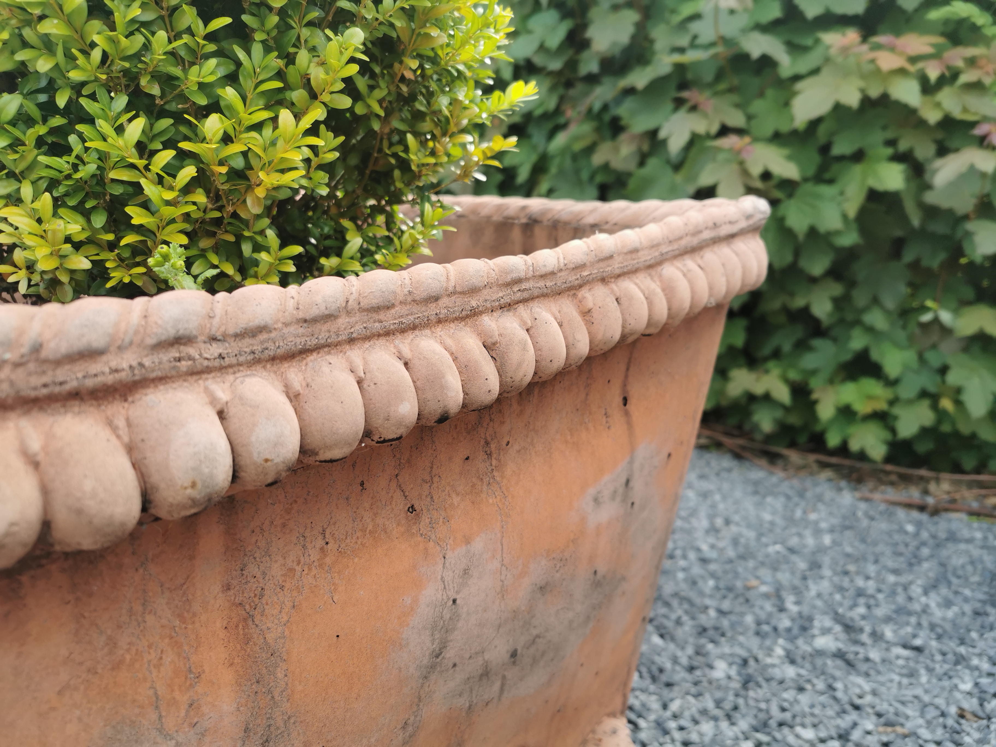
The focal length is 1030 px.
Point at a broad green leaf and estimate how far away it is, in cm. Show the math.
Pixel: (827, 92)
Endpoints: (792, 113), (857, 73)
Span in pixels = √((857 − 792)² + (113 − 73)²) = 76 px
True span ≈ 11.0 cm
Depth = focal length × true span ÷ span in pixels = 1030 × 11.0 ÷ 76 = 149.1 cm
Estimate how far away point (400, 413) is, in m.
0.696
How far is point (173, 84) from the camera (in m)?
0.749
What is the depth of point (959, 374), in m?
1.505
